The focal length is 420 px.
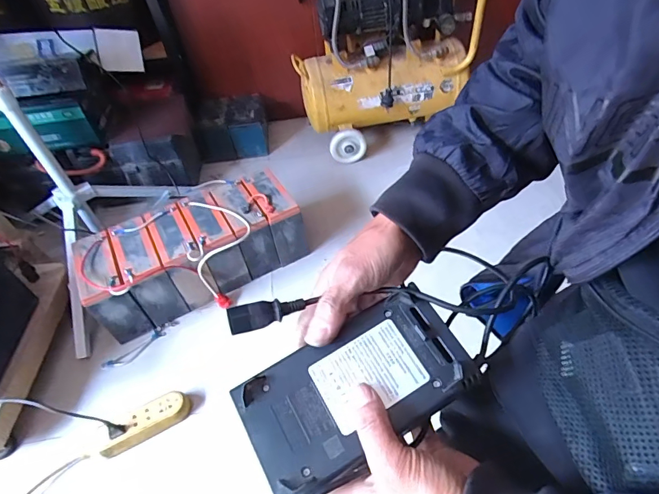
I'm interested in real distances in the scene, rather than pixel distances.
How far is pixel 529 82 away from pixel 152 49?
3.835 feet

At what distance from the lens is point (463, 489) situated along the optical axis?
0.845 feet

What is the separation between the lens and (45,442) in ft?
2.608

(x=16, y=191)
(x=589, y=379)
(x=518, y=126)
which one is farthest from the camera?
(x=16, y=191)

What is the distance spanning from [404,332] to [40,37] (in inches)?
48.38

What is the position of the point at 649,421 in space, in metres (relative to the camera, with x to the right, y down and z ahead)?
(0.191, 0.104, 0.235)

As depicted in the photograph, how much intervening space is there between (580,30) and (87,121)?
1.143 meters

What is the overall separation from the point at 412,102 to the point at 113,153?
0.829 metres

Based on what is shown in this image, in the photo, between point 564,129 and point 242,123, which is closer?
point 564,129

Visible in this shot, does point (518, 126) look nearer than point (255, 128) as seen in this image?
Yes

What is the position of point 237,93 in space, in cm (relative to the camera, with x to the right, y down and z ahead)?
(-30.5, -51.6, 142.8)

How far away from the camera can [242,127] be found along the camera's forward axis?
1.270 metres

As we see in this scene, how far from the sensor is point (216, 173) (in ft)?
4.366

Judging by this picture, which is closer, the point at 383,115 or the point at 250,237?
the point at 250,237

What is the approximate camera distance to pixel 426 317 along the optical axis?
34.6cm

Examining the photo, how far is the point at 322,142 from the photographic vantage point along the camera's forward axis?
4.454 ft

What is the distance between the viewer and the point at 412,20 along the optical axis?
3.638ft

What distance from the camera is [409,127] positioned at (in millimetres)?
1322

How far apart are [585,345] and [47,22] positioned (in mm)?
1377

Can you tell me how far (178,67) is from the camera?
4.187ft

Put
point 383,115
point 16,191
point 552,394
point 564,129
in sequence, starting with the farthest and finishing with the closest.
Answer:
1. point 383,115
2. point 16,191
3. point 552,394
4. point 564,129

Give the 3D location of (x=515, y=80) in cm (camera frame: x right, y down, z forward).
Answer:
(16.3, -14.5, 35.2)

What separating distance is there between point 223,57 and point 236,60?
1.60 inches
